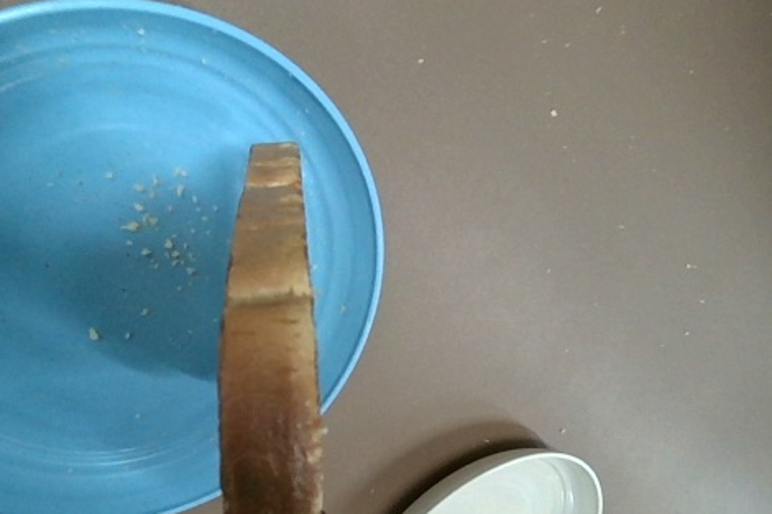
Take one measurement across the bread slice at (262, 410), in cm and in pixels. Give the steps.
True size: about 1.7 cm
Opposite edges: (221, 411), (319, 409)
Size in pixels = sqrt((319 - 221)^2 + (411 - 409)^2) = 98 px
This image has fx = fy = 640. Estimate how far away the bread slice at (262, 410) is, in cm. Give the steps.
Distance = focal length * true size / size in pixels = 640 * 1.7 / 98 = 11.1 cm
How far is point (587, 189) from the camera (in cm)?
33.5
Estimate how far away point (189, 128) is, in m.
0.224
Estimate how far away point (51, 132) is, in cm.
20.5
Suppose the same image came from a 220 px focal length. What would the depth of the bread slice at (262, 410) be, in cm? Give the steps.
Distance = focal length * true size / size in pixels = 220 * 1.7 / 98 = 3.8 cm
